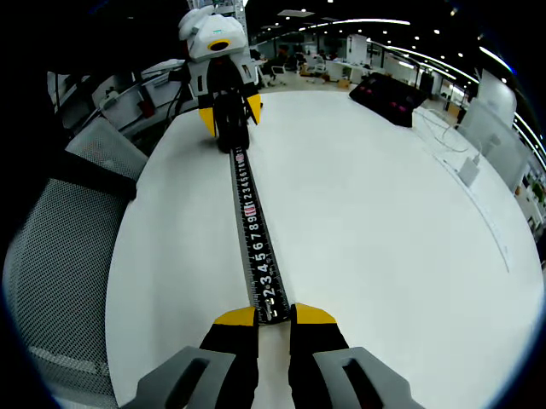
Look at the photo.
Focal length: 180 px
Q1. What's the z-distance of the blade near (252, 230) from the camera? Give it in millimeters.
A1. 161 millimeters

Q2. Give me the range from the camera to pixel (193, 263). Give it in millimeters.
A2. 153 millimeters

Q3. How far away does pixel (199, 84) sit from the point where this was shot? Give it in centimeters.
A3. 19.5 centimeters

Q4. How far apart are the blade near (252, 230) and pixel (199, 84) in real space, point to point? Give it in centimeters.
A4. 22.7 centimeters

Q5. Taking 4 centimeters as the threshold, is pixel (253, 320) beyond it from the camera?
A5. yes

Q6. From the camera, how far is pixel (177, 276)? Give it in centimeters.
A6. 14.5 centimeters

